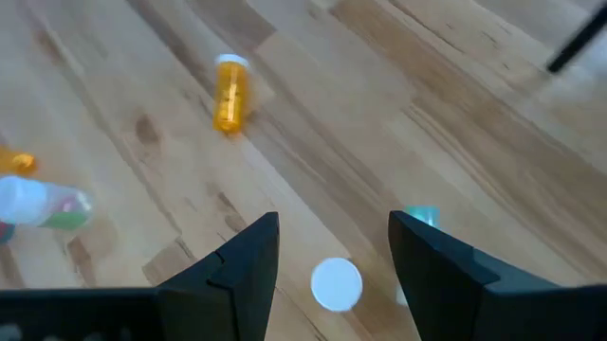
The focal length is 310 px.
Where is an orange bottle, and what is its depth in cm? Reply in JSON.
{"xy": [232, 94], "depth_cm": 25.8}
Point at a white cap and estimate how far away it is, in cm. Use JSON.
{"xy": [24, 194], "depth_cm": 20.9}
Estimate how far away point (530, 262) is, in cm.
19.9
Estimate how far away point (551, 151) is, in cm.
21.7
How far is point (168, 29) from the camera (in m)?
0.309
